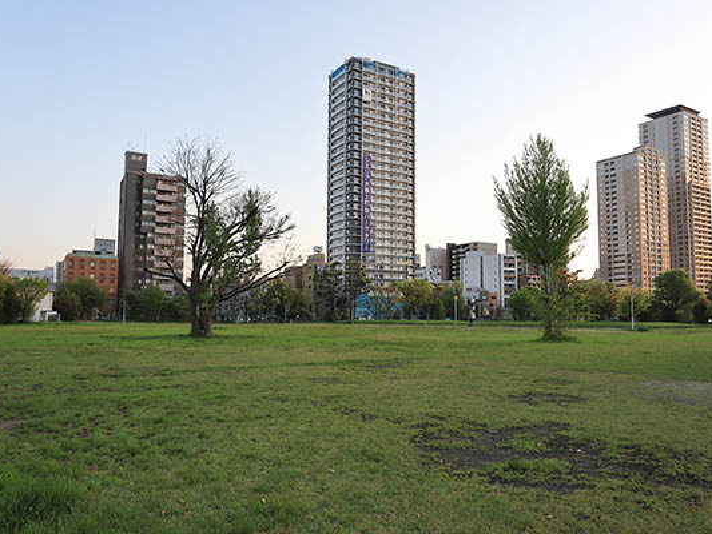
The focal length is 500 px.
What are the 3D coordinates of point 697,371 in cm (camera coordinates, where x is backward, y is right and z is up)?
(-1310, 911, -279)

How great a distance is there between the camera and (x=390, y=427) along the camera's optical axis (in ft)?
21.9

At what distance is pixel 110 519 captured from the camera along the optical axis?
3.72m

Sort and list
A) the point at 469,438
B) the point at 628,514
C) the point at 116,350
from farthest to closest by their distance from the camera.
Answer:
the point at 116,350, the point at 469,438, the point at 628,514

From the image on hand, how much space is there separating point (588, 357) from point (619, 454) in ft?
44.1

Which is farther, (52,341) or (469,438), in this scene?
(52,341)

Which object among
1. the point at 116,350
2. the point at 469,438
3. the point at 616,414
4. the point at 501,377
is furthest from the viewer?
the point at 116,350

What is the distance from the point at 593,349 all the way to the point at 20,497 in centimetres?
2178

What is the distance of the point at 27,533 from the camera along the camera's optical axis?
3467 millimetres

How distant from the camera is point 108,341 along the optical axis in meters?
25.9

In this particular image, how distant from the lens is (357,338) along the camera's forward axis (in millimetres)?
31525

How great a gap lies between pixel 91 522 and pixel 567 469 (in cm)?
421

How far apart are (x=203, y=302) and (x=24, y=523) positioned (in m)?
28.6

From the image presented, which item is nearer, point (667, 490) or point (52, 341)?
point (667, 490)

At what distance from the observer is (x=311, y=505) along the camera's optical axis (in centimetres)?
400

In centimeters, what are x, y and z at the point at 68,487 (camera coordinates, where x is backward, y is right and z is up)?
(-425, -239, -184)

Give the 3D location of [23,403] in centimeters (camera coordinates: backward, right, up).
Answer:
(-827, -538, -222)

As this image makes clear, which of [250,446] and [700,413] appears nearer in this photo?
[250,446]

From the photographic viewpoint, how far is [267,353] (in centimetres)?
1942

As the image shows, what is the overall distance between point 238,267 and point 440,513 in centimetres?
3079

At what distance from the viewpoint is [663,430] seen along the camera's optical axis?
645cm

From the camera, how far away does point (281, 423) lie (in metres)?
6.92

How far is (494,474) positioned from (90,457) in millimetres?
4153
